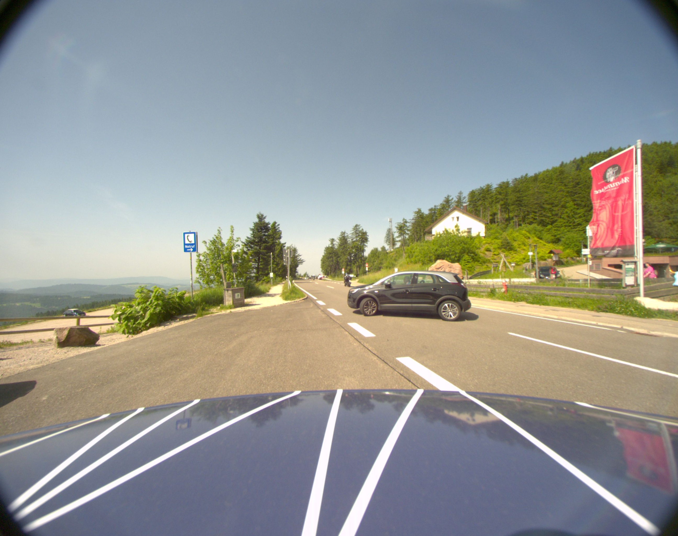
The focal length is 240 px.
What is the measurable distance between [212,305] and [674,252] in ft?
126

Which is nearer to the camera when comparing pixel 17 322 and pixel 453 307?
pixel 453 307

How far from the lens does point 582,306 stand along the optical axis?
9.53 metres

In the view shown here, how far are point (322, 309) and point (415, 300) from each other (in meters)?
4.47

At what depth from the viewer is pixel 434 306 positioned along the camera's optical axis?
24.5ft

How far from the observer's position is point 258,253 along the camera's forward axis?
3592 centimetres

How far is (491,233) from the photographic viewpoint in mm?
44323

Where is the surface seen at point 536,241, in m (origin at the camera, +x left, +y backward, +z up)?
(-36.22, -44.04, 5.28)

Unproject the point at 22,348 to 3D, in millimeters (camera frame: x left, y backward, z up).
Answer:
(11784, -8841, -2887)

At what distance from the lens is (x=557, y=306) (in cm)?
1037

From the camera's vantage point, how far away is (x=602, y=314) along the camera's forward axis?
343 inches

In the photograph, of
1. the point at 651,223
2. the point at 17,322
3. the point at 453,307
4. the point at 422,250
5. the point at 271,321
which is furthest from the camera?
the point at 651,223

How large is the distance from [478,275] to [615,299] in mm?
20373

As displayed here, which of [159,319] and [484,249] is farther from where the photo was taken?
[484,249]

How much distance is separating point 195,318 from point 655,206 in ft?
382

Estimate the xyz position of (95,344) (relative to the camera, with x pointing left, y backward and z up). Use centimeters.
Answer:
(822, -797, -245)

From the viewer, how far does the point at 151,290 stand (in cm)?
941

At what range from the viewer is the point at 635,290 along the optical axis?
28.6ft

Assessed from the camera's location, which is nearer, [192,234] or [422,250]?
[192,234]

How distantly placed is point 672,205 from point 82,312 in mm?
160696

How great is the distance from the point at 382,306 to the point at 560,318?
253 inches

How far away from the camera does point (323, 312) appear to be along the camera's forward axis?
32.2 feet

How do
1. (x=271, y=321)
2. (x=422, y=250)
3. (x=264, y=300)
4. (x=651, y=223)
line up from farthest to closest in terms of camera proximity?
(x=651, y=223) → (x=422, y=250) → (x=264, y=300) → (x=271, y=321)
